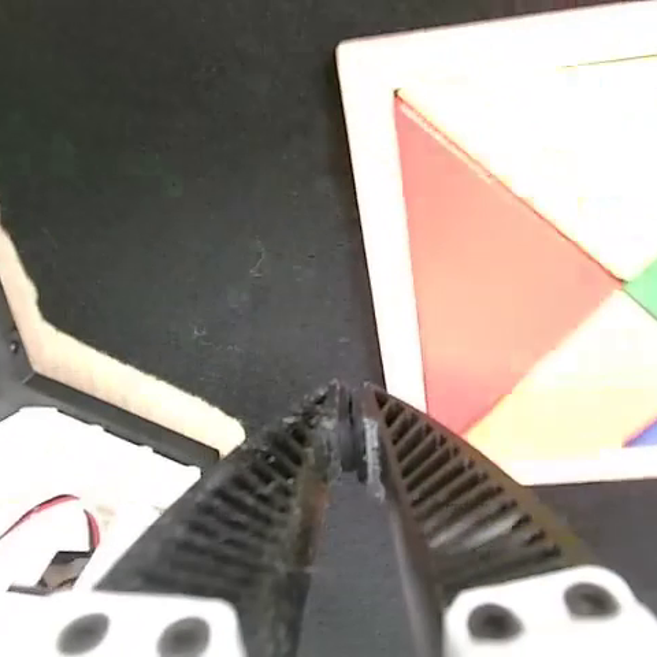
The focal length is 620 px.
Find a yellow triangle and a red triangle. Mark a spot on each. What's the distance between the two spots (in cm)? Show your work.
Yellow triangle: at (619, 149), depth ~ 14.8 cm
Red triangle: at (504, 286), depth ~ 16.4 cm
Difference across the image ~ 4.0 cm
Depth difference = 16.4 - 14.8 = 1.6 cm
Total distance = sqrt(difference across the image**2 + depth difference**2) = sqrt(4.0**2 + 1.6**2) = 4.3 cm
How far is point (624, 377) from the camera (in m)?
0.178
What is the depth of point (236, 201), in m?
0.154
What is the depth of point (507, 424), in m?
0.187
